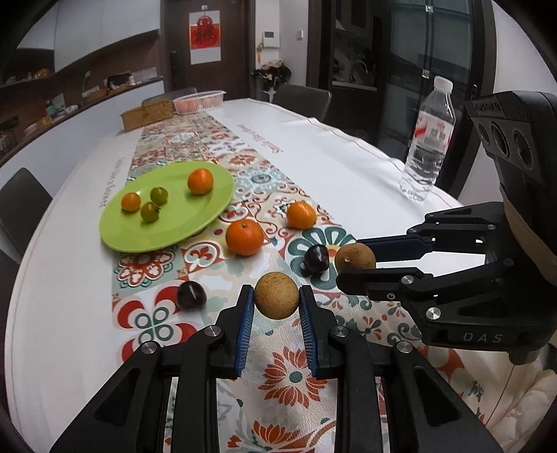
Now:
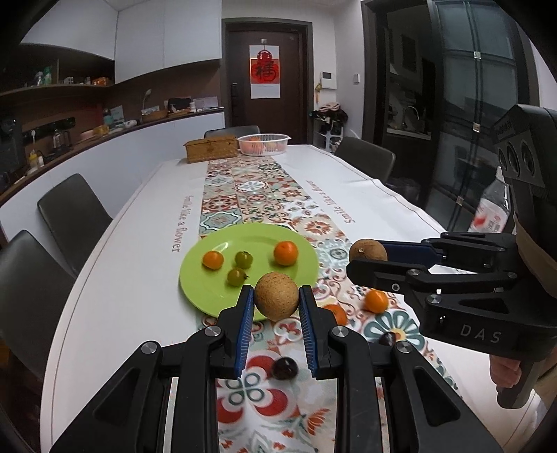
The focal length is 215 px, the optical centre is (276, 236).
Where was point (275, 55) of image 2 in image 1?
[215, 20]
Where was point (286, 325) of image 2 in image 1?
[198, 251]
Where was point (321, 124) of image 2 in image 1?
[264, 82]
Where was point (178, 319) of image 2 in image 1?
[97, 266]
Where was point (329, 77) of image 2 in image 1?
[272, 36]
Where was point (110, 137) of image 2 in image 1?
[53, 125]
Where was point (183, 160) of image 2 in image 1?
[121, 131]
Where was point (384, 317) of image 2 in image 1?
[313, 233]
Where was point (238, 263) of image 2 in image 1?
[154, 199]
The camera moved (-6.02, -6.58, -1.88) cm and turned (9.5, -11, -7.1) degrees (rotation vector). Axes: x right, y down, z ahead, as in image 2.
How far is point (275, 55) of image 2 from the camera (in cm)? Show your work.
Same point in image 1: (215, 20)
Lens distortion: too large to triangulate
Estimated depth ≈ 174.7 cm
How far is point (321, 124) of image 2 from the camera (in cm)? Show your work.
Same point in image 1: (264, 82)
Lens distortion: too large to triangulate
Estimated depth ≈ 203.8 cm
